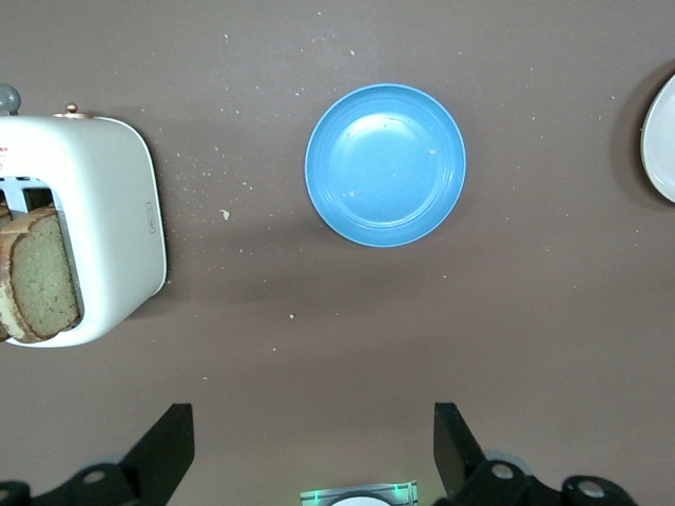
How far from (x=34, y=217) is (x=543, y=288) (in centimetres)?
60.9

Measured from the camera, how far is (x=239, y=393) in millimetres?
615

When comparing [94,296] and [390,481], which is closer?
[94,296]

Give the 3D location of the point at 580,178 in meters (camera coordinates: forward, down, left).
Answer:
(0.539, -0.105, -0.318)

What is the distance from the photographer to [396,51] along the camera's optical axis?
486 mm

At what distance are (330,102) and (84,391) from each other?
0.547 metres

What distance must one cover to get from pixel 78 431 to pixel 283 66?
2.017 feet

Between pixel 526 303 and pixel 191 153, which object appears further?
pixel 526 303

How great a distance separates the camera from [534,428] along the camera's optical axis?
25.72 inches

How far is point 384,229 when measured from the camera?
538mm

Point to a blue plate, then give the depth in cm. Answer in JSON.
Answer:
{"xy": [385, 164], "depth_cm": 51.9}

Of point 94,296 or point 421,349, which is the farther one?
point 421,349

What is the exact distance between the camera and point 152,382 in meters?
0.604

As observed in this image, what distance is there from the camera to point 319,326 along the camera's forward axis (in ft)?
1.926

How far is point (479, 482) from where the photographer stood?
10.0 cm

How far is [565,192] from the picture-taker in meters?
0.544

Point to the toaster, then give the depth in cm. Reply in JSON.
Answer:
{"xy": [116, 221], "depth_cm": 40.6}

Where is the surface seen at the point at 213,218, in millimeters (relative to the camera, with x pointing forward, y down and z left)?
(536, -51, 167)

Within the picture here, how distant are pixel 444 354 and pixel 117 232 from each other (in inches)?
18.15
